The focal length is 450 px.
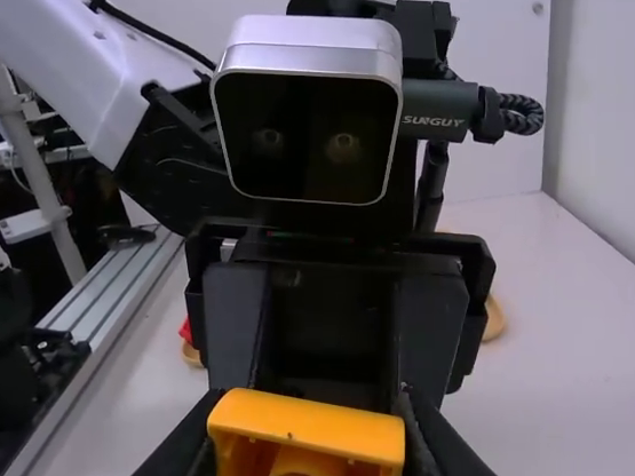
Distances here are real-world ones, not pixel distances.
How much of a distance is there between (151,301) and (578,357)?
1.833 ft

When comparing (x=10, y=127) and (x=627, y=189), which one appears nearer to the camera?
(x=627, y=189)

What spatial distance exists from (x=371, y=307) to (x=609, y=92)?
2.163 feet

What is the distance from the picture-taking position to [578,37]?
0.686 m

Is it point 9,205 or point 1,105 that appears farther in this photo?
point 9,205

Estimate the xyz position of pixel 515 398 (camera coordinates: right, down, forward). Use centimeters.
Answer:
(18.2, 14.8, 41.2)

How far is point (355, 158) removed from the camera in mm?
113

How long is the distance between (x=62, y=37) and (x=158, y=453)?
21.9cm

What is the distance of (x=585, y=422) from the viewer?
378 millimetres

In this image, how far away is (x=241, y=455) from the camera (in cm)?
7.7

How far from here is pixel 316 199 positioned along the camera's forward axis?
126 mm

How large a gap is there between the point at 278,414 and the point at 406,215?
0.292ft

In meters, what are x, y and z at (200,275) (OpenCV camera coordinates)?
(-0.039, 0.013, 0.150)

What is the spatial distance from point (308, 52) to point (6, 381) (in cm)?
44.0

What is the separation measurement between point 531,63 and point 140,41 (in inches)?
26.95

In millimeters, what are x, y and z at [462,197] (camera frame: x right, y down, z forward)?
(266, -74, 832)

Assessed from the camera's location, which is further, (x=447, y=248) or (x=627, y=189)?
(x=627, y=189)

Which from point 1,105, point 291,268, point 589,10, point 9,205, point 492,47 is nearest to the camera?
point 291,268

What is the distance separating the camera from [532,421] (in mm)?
388

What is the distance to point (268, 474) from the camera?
0.271ft

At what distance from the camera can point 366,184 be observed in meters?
0.120

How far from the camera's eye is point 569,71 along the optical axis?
2.377 feet

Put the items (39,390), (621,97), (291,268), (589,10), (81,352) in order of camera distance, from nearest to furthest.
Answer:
(291,268) < (39,390) < (81,352) < (621,97) < (589,10)
